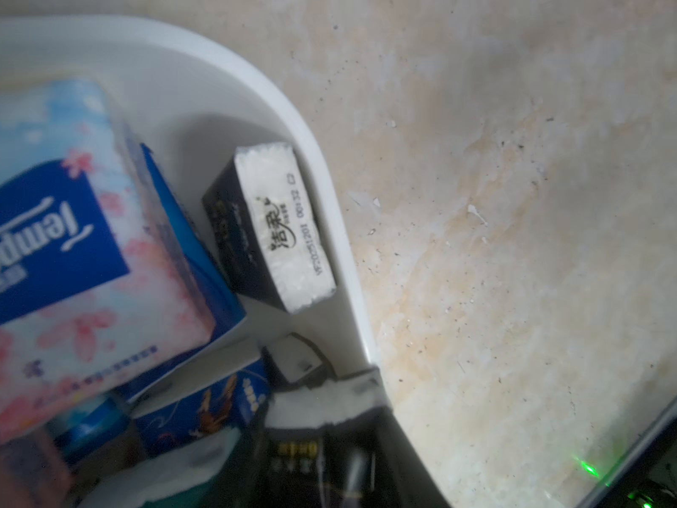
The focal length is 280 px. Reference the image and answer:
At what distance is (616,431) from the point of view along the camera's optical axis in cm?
26.1

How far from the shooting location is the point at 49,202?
0.067 metres

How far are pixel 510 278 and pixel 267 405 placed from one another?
0.192m

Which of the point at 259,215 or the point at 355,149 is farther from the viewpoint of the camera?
the point at 355,149

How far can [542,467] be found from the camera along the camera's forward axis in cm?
23.1

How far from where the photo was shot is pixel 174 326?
7.9 centimetres

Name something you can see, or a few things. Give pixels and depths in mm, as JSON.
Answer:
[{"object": "blurred black packet", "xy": [316, 443], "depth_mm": 67}]

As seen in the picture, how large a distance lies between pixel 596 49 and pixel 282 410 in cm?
31.5

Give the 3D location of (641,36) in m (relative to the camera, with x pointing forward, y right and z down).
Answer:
(0.238, 0.242, -0.163)

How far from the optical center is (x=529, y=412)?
0.728ft

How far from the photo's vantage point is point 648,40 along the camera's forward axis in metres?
0.241

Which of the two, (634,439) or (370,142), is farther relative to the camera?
(634,439)

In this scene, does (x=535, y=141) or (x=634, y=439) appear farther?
(x=634, y=439)

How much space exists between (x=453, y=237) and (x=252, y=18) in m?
0.160

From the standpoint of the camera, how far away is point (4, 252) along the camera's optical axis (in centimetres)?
6.5

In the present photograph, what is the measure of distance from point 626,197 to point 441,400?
223 millimetres

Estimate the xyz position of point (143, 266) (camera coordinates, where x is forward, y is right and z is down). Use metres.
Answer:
(0.076, -0.053, 0.003)

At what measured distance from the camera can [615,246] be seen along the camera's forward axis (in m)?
0.243
